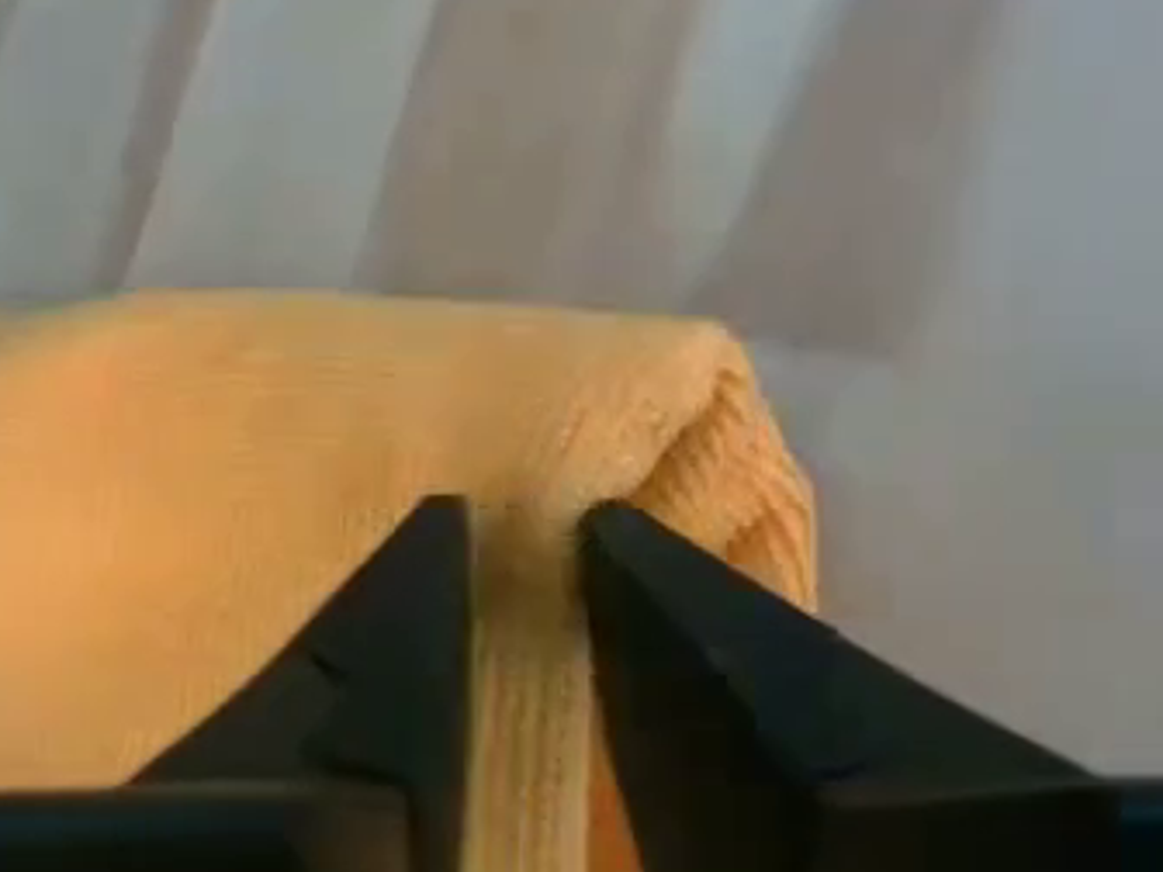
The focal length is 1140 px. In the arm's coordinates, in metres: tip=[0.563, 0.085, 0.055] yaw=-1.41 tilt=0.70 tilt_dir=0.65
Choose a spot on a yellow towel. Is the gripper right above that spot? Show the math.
Yellow towel: pixel (70, 496)
Where the gripper would land: (575, 554)
Offset right in the image ≈ -0.079 m
Offset up in the image ≈ 0.012 m
Image right, in the arm's axes = (cos(yaw), sin(yaw)) = (cos(-1.41), sin(-1.41)) = (0.160, -0.987)
Image up, in the arm's axes = (-sin(yaw), cos(yaw)) = (0.987, 0.160)
Move = offset right × image right + offset up × image up = -0.079 × (0.160, -0.987) + 0.012 × (0.987, 0.160) = (-0.001, 0.080) m
Target = tip + move = (0.563, 0.085) + (-0.001, 0.080) = (0.562, 0.165) m
Distance to move = √((-0.001)² + 0.080²) = 0.080 m
Lined up (within 0.02 m)? 0.080 ≥ 0.02, so no
